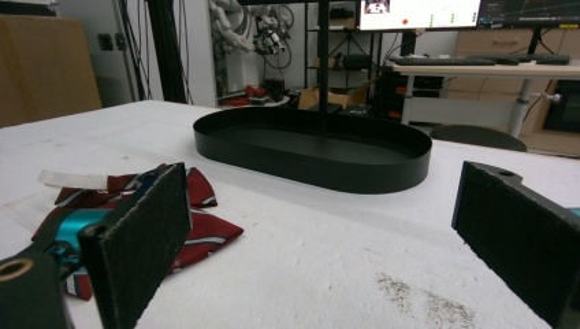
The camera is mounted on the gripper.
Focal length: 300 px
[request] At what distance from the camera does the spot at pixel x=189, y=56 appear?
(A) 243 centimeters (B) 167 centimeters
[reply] A
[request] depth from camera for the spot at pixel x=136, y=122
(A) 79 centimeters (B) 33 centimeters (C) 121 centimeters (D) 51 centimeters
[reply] D
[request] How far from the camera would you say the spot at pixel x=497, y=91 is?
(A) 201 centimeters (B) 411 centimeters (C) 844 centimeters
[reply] A
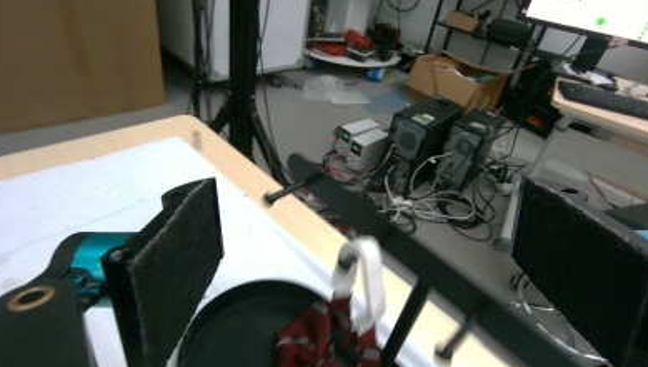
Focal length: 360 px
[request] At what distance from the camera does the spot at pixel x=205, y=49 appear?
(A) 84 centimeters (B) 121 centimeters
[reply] B
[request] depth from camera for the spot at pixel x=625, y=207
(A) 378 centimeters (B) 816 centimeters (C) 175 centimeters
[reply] C
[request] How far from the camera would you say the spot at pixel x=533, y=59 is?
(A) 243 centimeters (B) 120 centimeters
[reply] A
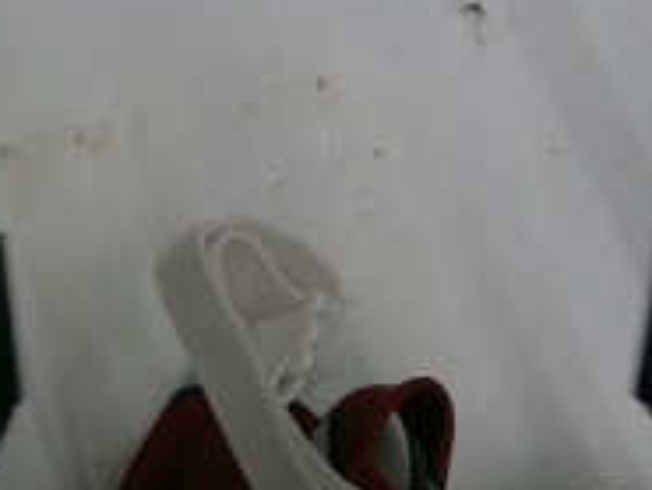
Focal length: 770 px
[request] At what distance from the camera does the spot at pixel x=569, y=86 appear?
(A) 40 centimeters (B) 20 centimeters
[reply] B
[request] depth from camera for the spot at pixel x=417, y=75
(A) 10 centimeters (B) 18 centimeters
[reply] B
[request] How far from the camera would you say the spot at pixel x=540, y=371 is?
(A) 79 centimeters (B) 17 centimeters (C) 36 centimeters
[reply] B
